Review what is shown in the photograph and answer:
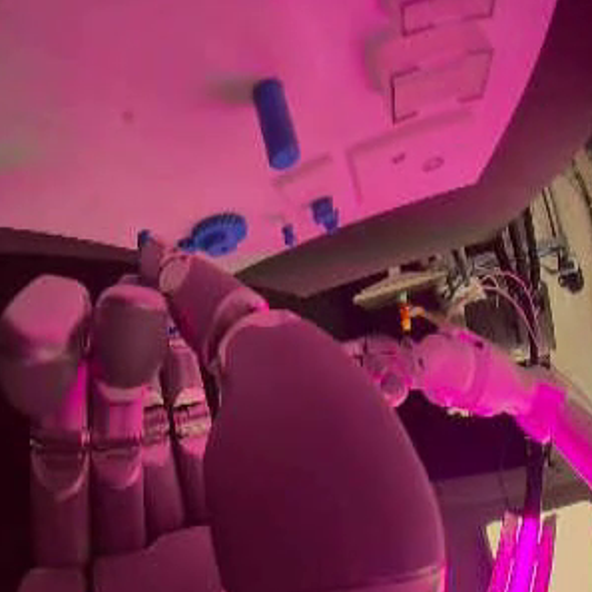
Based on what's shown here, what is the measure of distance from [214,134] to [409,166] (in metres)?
0.19

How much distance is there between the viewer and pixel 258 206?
0.27 metres

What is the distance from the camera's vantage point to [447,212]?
1.392ft

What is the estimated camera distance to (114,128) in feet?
0.39

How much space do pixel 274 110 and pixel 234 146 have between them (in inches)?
2.17

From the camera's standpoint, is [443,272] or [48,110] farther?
[443,272]

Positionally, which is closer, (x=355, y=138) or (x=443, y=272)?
(x=355, y=138)

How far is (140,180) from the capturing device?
6.54 inches

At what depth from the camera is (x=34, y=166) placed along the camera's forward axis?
10.3 centimetres

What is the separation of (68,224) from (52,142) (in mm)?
89

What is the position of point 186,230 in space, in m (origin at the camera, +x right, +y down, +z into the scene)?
(-0.109, -0.058, 0.259)

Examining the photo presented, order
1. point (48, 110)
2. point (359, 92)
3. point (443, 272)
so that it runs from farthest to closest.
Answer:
point (443, 272), point (359, 92), point (48, 110)

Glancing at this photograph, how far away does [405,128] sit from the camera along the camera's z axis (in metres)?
0.20

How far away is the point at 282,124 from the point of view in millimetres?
129

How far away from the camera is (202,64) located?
113 mm

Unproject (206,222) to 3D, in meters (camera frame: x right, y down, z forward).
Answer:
(-0.086, -0.061, 0.254)

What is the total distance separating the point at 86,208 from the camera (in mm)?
162

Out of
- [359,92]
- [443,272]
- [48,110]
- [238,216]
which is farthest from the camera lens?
[443,272]

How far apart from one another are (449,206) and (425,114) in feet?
0.82

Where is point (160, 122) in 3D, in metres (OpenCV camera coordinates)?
(-0.071, -0.083, 0.131)

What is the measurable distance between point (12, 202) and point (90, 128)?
3.22 inches

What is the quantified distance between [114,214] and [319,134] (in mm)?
170

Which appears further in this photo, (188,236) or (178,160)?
(188,236)
